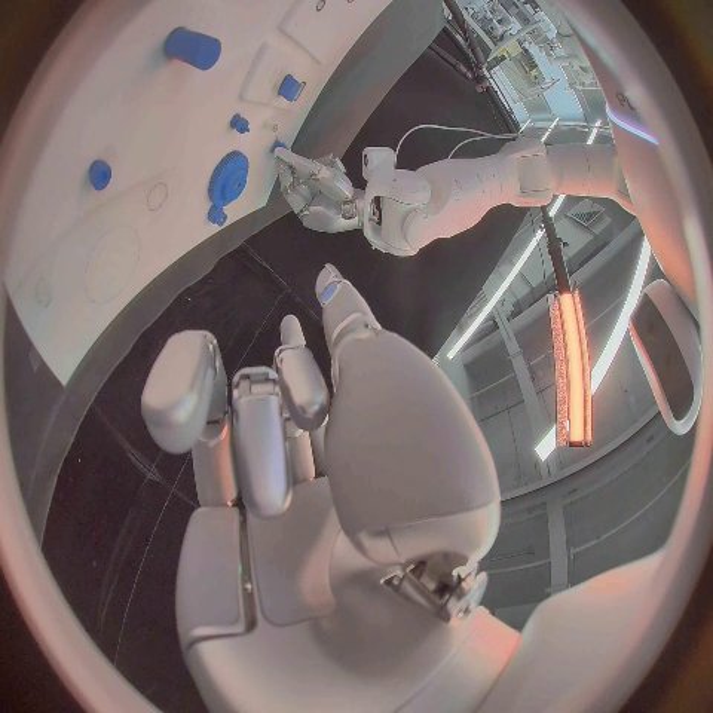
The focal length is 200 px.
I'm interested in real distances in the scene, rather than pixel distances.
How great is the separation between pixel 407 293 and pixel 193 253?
1092 mm

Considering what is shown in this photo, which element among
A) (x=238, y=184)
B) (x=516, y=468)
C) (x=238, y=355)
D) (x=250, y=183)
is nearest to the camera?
(x=238, y=184)

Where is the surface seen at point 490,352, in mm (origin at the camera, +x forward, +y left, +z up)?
(2573, -2115, 40)

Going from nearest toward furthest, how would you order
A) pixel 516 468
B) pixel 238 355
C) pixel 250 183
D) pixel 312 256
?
pixel 250 183 < pixel 238 355 < pixel 312 256 < pixel 516 468

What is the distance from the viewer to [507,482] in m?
1.725

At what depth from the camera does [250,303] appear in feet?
2.776

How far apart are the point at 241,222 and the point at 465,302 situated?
4.349 feet

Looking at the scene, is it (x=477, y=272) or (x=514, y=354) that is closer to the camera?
(x=477, y=272)

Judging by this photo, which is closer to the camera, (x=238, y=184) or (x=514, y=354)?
(x=238, y=184)

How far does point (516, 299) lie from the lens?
2496 mm

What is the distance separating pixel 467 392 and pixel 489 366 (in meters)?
0.464

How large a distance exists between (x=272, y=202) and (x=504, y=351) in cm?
311.6

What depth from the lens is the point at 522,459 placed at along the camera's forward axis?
1.704 meters

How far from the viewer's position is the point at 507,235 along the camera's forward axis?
1.017 meters

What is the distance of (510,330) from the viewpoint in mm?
2034

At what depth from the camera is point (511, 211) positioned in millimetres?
943

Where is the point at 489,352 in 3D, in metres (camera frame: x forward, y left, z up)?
(2.598, -2.106, 0.040)

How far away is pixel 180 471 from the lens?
510 mm

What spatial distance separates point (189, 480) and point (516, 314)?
3780 mm

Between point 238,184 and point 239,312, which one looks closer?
point 238,184

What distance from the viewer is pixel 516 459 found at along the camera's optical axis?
1.762 m

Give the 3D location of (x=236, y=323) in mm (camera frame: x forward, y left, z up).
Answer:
(785, 489, 115)

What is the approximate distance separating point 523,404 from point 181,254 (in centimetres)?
306.8
